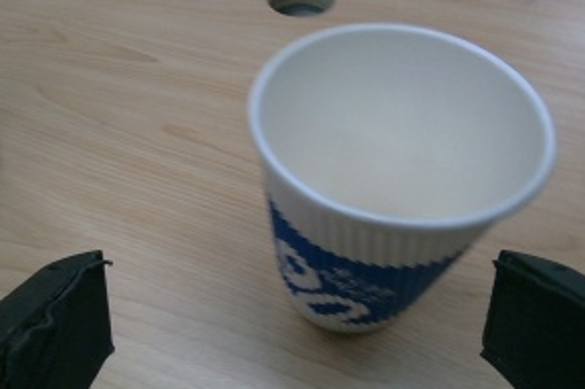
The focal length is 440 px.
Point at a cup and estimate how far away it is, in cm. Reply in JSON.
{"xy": [402, 127], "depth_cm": 14.8}
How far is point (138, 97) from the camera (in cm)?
26.1
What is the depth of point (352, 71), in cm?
13.9
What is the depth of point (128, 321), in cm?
18.4
